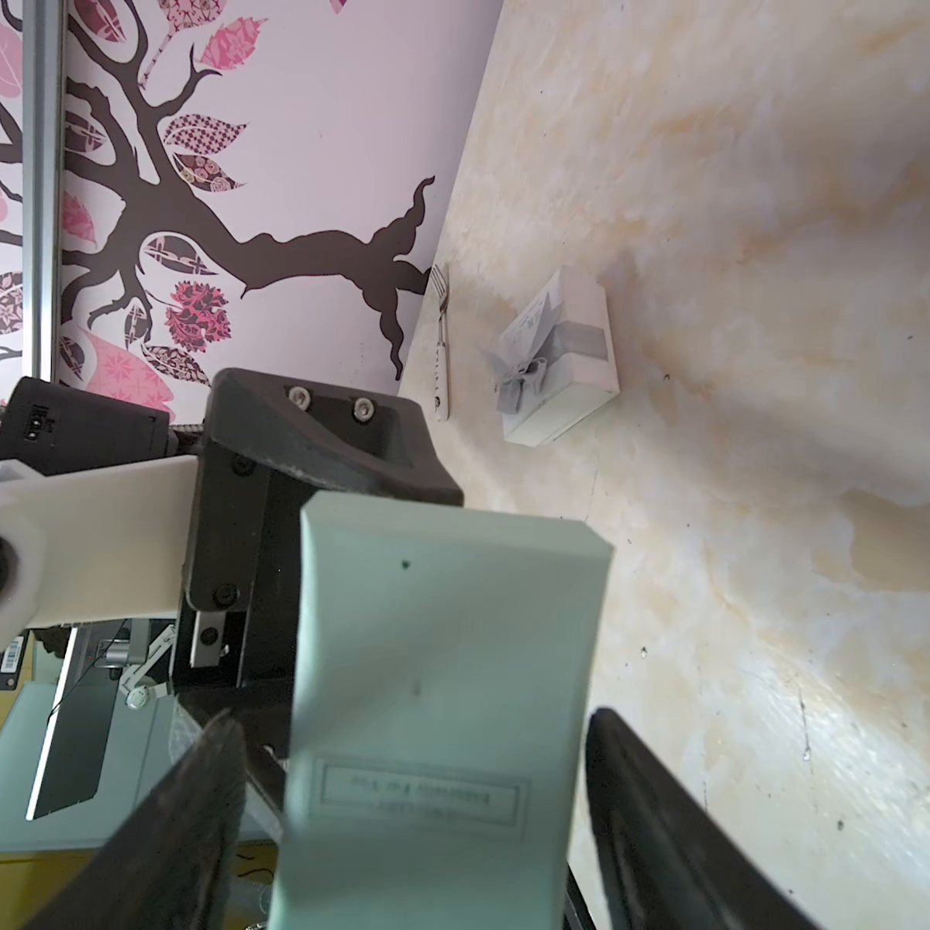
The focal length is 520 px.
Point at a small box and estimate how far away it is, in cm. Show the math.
Location: (554, 350)
Endpoints: (498, 363), (612, 346)
Size in pixels = sqrt((612 - 498)^2 + (363 - 346)^2) = 115 px
True size ≈ 7.0 cm
Depth = focal length * true size / size in pixels = 520 * 7.0 / 115 = 31.7 cm
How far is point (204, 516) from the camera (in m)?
0.155
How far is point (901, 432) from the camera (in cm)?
16.7
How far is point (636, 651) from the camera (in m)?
0.254
